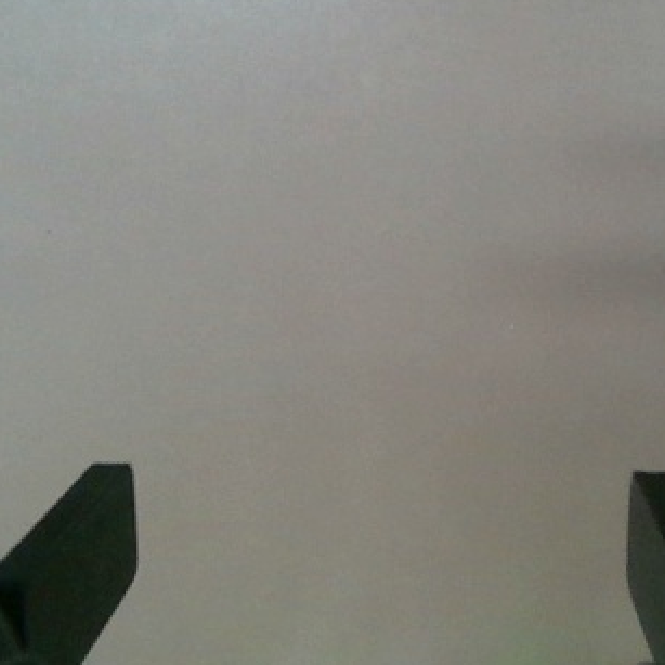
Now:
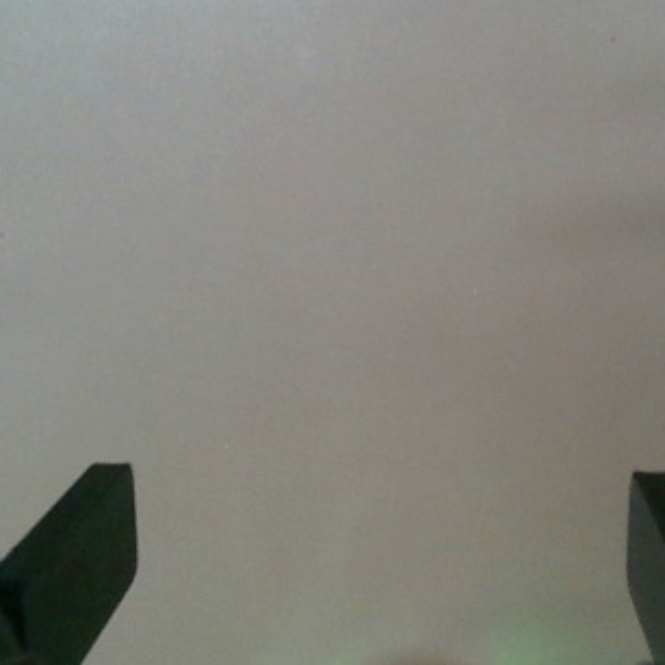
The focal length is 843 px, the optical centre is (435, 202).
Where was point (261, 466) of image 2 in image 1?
[279, 478]
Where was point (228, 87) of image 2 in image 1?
[290, 102]
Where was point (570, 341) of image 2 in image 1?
[598, 380]
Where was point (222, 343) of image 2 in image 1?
[255, 352]
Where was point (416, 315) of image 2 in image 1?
[450, 341]
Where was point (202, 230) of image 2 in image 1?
[249, 239]
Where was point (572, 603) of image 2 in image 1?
[574, 642]
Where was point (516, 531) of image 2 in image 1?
[526, 565]
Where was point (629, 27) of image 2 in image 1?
out of view
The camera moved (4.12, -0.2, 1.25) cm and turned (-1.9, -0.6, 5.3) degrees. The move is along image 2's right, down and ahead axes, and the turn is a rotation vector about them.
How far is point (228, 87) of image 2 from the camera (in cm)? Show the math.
Same point in image 1: (290, 102)
Lens distortion: small
Without the rotation = (290, 102) rotated by (1.9, 0.6, -5.3) degrees = (289, 87)
Shift in x = 289 - 228 = 61 px
Pixels from centre = 289 - 435 = -146 px
Depth = (focal length * move right - pixels from centre * move ahead) / shift = (843 * 4.12 - (-146) * 1.25) / 61 = (3473.16 - (-182.5)) / 61 = 3655.66 / 61 = 59.9 cm
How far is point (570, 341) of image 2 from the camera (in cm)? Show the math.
Same point in image 1: (598, 380)
Lens distortion: small
Without the rotation = (598, 380) rotated by (1.9, 0.6, -5.3) degrees = (621, 335)
Shift in x = 621 - 570 = 51 px
Pixels from centre = 621 - 435 = 186 px
Depth = (focal length * move right - pixels from centre * move ahead) / shift = (843 * 4.12 - 186 * 1.25) / 51 = (3473.16 - 232.5) / 51 = 3240.66 / 51 = 63.5 cm
